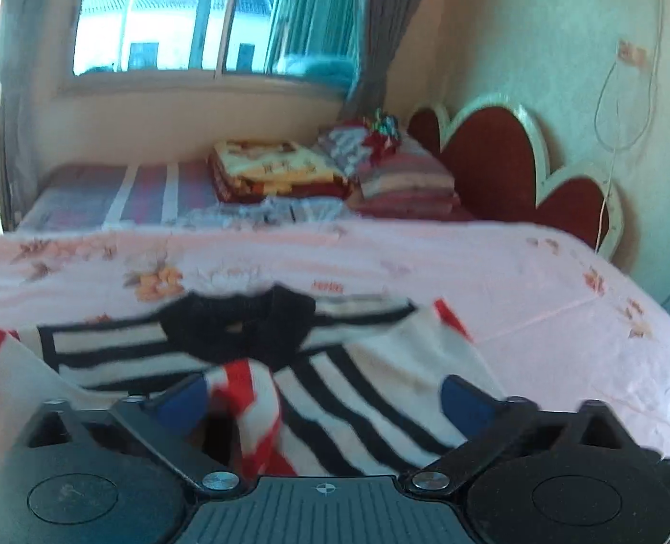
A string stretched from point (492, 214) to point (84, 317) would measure 1.561 m.
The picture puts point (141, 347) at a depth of 0.251 m.
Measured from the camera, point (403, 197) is 1.364 m away.
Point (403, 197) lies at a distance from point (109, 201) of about 1.116 m.
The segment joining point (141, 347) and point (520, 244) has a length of 0.654 m.
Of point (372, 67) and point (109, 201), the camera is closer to point (109, 201).
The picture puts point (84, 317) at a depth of 0.267 m.
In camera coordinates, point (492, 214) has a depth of 1.483 m.
